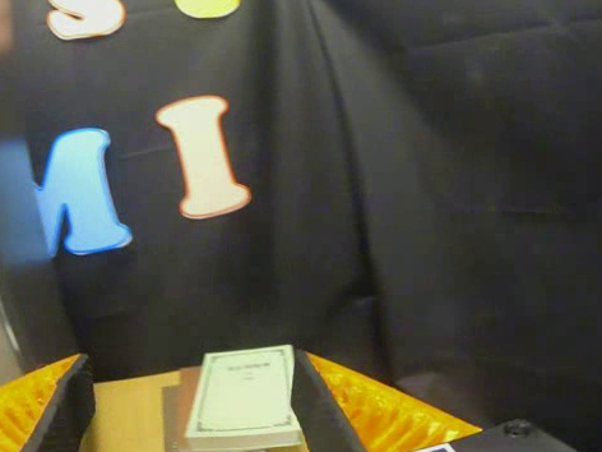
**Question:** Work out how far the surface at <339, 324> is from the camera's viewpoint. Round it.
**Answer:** I'd say 0.99 m.

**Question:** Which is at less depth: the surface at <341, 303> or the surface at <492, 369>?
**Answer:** I'd say the surface at <492, 369>.

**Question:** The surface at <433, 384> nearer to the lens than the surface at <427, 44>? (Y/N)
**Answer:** N

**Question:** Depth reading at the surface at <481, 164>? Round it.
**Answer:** Roughly 0.72 m.

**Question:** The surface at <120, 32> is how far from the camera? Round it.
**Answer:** I'd say 0.79 m.

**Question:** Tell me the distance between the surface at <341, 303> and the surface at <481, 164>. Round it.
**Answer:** 0.49 m or so.

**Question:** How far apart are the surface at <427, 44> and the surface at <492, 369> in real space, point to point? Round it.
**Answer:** They're about 0.75 m apart.

